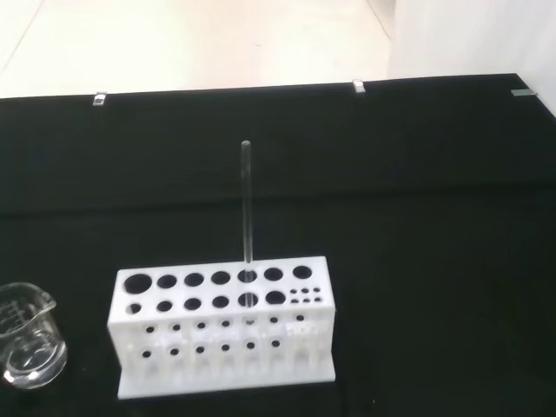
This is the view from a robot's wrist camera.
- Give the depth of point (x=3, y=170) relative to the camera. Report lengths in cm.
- Approx. 85 cm.
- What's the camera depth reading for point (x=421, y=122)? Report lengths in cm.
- Approx. 96 cm.
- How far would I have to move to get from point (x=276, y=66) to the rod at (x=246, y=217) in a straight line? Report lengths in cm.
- Approx. 226 cm.
